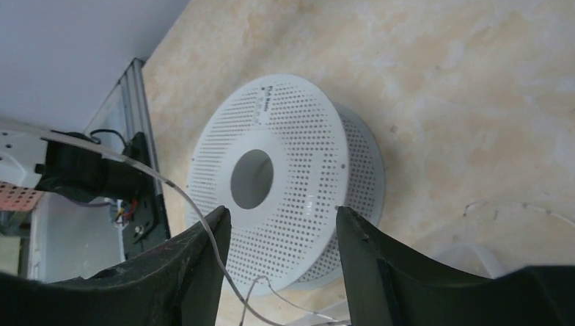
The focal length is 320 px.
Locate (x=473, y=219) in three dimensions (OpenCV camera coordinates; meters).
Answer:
(0.134, 0.041, 0.224)

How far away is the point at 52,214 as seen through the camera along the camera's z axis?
0.812 meters

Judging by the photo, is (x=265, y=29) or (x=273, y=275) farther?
(x=265, y=29)

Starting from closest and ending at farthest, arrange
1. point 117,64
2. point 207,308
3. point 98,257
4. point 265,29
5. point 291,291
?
point 207,308, point 291,291, point 265,29, point 98,257, point 117,64

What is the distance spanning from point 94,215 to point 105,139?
0.537 ft

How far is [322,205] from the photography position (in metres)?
0.231

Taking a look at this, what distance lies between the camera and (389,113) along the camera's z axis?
28.6 centimetres

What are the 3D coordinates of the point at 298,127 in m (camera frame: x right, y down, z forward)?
(0.009, -0.029, 0.265)

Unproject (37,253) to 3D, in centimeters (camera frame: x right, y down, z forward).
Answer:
(-64.2, 23.3, 81.5)

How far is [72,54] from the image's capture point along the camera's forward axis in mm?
649

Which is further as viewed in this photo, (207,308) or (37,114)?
(37,114)

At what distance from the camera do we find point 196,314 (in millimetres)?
92

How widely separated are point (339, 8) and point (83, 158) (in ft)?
1.316

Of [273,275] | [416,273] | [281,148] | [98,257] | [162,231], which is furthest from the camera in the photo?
[98,257]

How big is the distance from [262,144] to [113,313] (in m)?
0.241

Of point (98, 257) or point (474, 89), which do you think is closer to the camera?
point (474, 89)

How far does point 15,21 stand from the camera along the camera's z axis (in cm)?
57.1

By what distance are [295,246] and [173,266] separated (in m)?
0.165

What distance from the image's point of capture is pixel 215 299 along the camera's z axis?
0.117 meters

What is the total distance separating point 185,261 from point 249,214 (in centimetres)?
19.2

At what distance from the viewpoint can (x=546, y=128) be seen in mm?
209

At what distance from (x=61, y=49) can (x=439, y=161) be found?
72.1 cm

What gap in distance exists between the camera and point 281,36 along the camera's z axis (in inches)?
16.02
